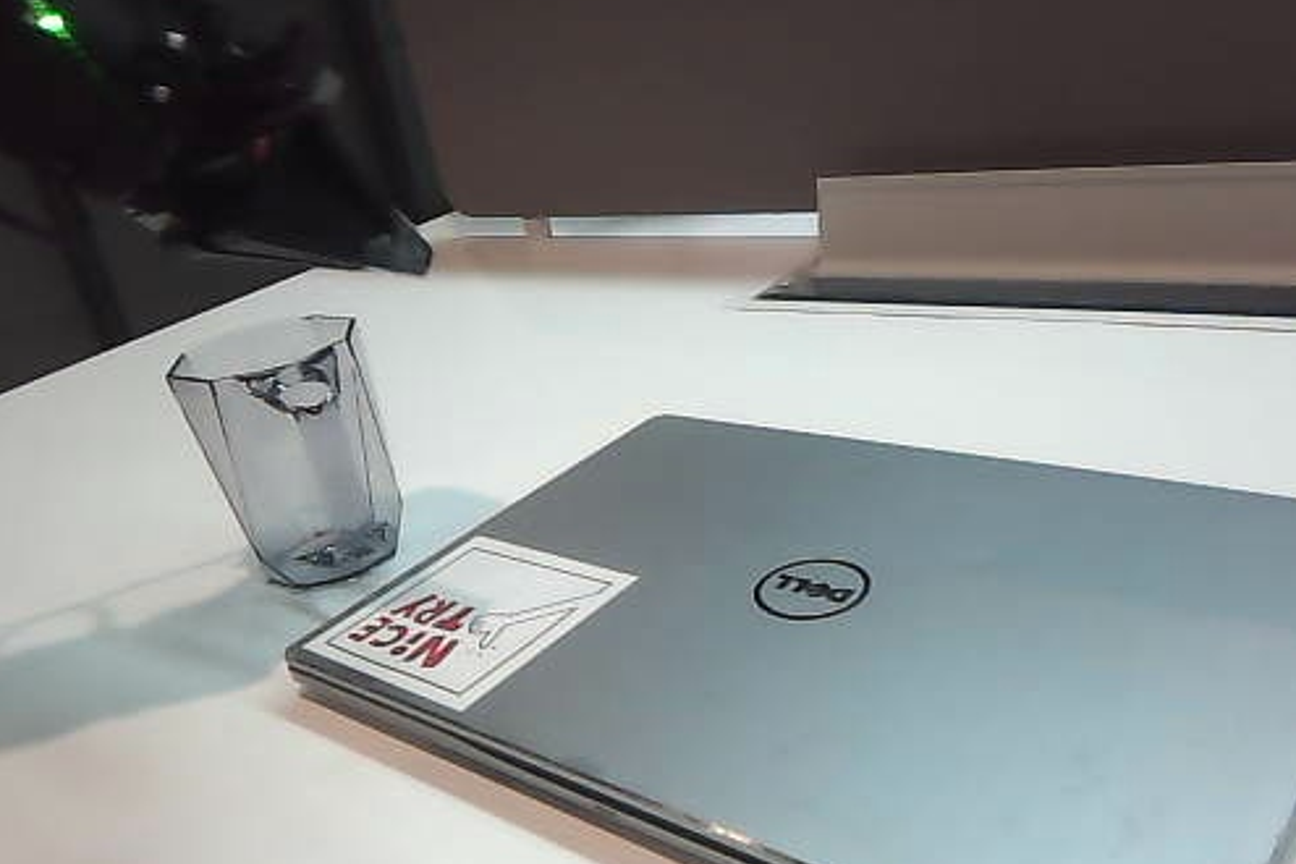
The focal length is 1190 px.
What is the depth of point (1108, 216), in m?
0.699
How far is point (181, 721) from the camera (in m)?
0.450
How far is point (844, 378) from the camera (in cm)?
63.0
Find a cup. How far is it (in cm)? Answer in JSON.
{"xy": [273, 394], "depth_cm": 47.3}
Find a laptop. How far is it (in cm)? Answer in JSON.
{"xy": [1006, 716], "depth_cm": 33.2}
